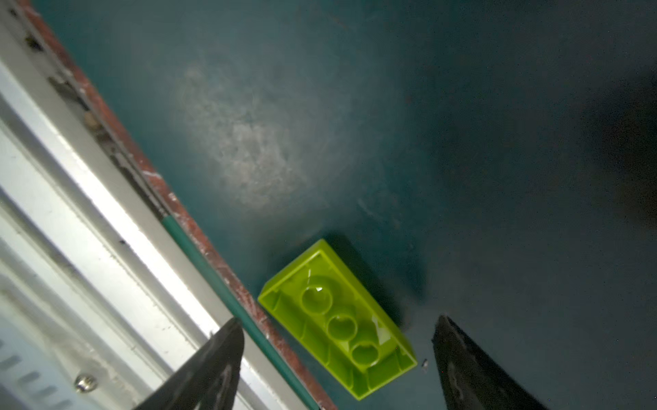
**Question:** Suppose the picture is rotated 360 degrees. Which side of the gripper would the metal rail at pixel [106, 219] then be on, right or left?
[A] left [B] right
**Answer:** [A]

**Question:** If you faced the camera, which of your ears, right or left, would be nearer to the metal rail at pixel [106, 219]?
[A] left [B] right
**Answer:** [B]

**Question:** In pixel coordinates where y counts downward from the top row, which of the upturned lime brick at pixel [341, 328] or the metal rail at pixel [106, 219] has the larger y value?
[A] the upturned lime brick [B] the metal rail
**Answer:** [A]

